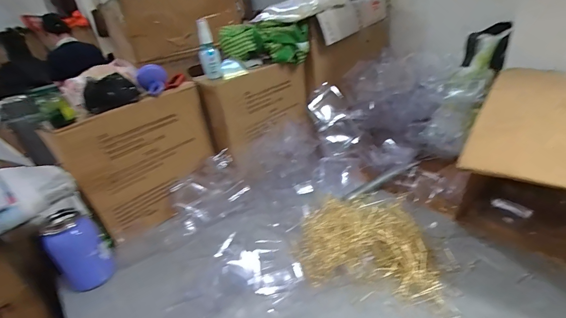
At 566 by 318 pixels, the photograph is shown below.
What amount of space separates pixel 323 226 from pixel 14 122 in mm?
950

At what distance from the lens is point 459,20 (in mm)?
776

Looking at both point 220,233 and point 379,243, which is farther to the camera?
point 220,233

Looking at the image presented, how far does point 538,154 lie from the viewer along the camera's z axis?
385 mm

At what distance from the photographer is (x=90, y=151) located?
1.789 ft

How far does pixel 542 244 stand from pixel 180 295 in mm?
610

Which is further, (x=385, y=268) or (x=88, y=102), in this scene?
(x=88, y=102)

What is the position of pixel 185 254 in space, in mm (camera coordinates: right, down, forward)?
(-193, 189, 583)

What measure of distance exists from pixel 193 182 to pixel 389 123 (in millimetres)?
579

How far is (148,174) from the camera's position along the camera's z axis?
0.64 m

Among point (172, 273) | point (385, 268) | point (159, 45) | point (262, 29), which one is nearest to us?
point (385, 268)

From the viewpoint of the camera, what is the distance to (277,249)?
52.7cm

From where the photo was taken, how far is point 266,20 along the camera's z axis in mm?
712

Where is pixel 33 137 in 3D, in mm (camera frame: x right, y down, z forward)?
(-734, -62, 871)

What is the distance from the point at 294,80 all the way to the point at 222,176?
316 mm

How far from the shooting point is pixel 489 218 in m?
0.55

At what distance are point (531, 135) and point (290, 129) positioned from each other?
0.46 meters

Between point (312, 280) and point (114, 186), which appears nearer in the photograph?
point (312, 280)

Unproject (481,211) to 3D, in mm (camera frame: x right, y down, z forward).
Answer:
(378, 100, 562)

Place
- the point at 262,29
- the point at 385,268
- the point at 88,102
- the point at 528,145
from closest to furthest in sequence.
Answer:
the point at 528,145 → the point at 385,268 → the point at 88,102 → the point at 262,29

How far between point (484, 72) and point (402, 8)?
31.8 cm

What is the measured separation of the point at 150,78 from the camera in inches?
24.25

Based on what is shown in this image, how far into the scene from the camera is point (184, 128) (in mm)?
669
